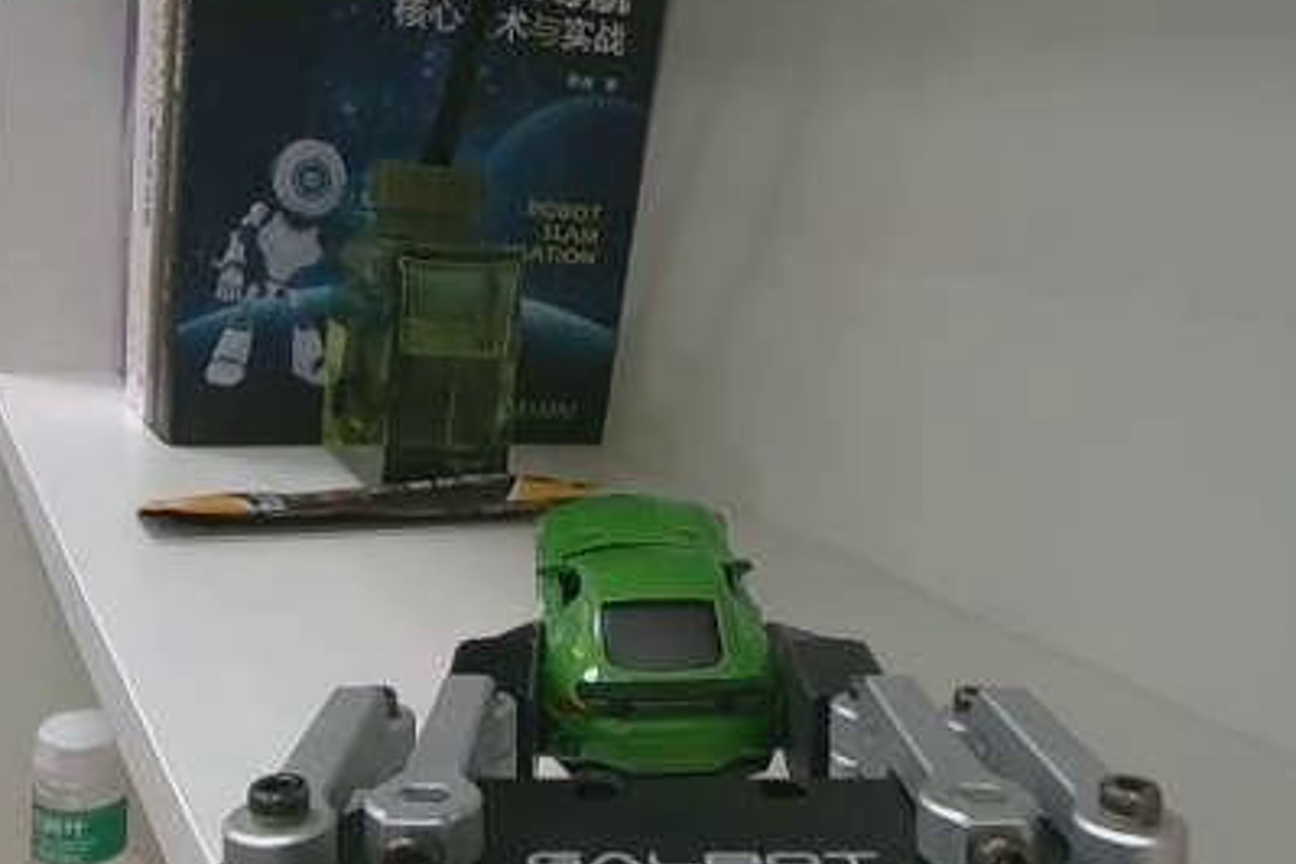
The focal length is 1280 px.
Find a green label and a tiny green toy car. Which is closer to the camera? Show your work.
Green label: at (66, 836), depth ≈ 54.9 cm
Tiny green toy car: at (657, 683), depth ≈ 18.7 cm
Comparison: 18.7 < 54.9
Closer: tiny green toy car
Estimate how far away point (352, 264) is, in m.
0.474
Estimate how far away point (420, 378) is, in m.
0.436
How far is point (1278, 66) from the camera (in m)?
0.299
